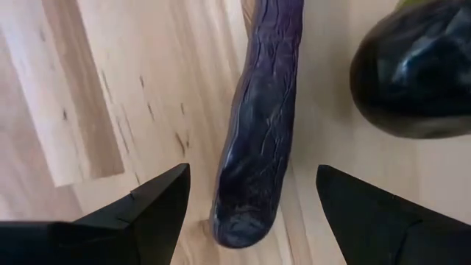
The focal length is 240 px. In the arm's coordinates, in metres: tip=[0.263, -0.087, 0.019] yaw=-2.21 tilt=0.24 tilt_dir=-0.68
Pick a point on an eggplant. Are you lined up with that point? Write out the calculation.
Eggplant: at (261, 125)
Spot straight below the gripper: (259, 176)
Gap right in the image ~ 0.000 m
Gap up in the image ~ 0.024 m
Image right, in the arm's axes = (cos(yaw), sin(yaw)) = (cos(-2.21), sin(-2.21)) = (-0.597, -0.803)
Image up, in the arm's axes = (-sin(yaw), cos(yaw)) = (0.803, -0.597)
Move = gap right * image right + gap up * image up = 0.000 * (-0.597, -0.803) + 0.024 * (0.803, -0.597) = (0.019, -0.014) m
New position = tip + move = (0.263, -0.087) + (0.019, -0.014) = (0.282, -0.101) m
Length of the move = sqrt(0.019**2 + (-0.014)**2) = 0.024 m
Lined up (within 0.02 m)? 0.024 >= 0.02, so no
